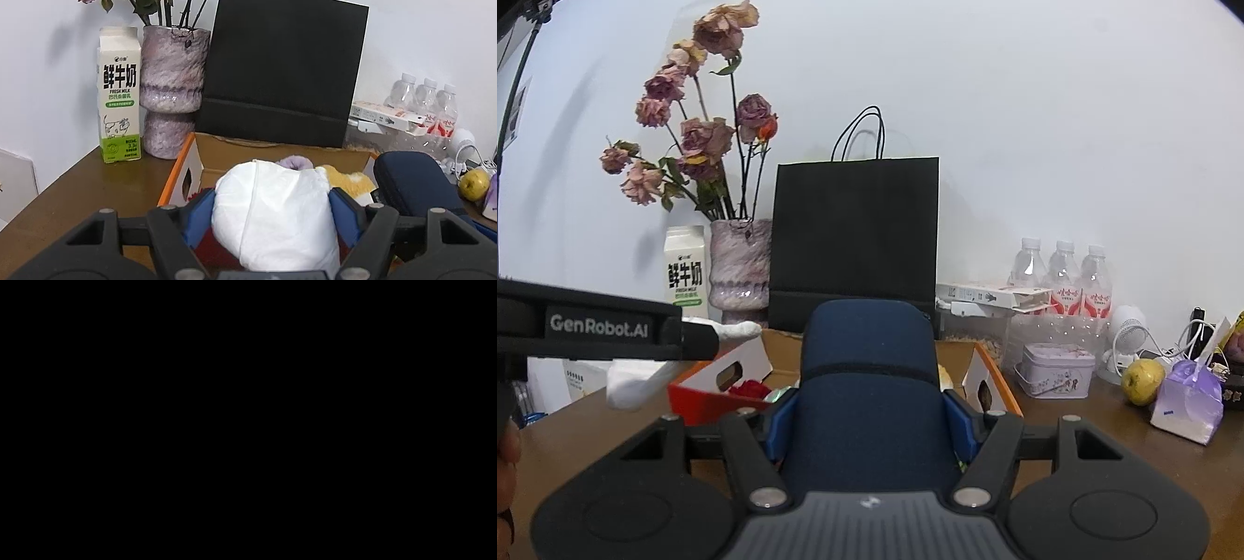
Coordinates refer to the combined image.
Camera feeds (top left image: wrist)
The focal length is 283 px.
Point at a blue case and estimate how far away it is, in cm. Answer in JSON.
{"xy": [415, 182], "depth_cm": 18.1}
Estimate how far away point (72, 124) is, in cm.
58.8
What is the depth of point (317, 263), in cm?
11.5
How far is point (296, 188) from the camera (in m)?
0.14
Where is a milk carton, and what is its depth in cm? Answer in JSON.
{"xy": [120, 95], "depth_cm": 42.0}
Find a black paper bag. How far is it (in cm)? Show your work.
Pixel: (282, 68)
Edge pixels: (208, 55), (355, 80)
Apparent span = √((355 - 208)² + (80 - 55)²) = 149 px
True span ≈ 25.2 cm
Depth = focal length × true span / apparent span = 283 × 25.2 / 149 = 47.9 cm
